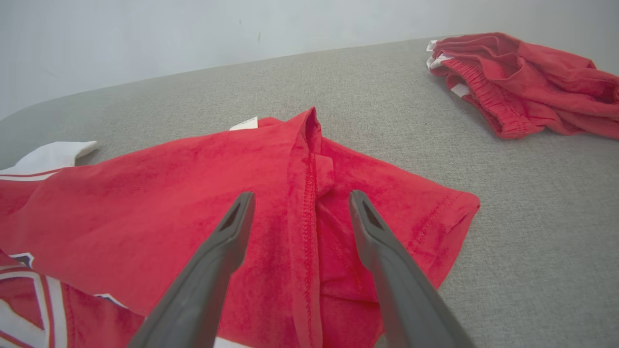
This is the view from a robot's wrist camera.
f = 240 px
Of the spot at [240, 285] and the red sleeve at [416, 218], the one farther from the camera is the red sleeve at [416, 218].
The depth of the spot at [305, 169] is one hundred seventy-one millimetres.
Of the spot at [471, 304] and the spot at [503, 211], the more remote from the camera is the spot at [503, 211].
Measured from the camera, the closer of the spot at [183, 41] and the spot at [113, 146] is the spot at [113, 146].
As the crow flies, the spot at [183, 41] to the red sleeve at [416, 218] is six hundred thirty-two millimetres.
